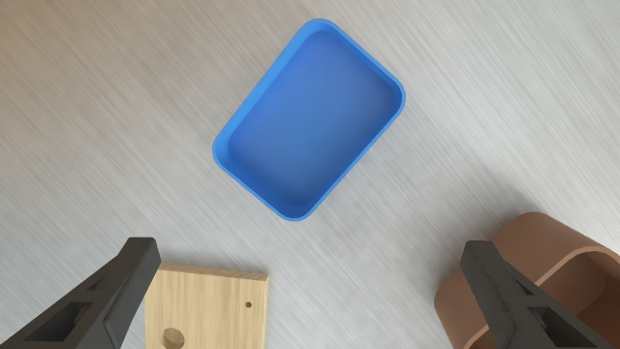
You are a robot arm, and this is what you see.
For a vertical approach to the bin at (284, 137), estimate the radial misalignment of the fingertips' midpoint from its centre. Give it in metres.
0.028
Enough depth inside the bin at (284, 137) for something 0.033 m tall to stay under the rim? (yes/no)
no
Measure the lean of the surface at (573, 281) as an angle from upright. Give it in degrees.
90
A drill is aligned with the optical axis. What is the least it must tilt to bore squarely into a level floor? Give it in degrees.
12
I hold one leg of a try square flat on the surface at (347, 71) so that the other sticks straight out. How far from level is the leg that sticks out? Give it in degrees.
90
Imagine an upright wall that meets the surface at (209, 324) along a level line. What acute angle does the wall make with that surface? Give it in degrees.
90
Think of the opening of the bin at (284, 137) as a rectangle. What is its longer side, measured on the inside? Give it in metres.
0.089
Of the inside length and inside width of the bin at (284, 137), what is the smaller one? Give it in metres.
0.060
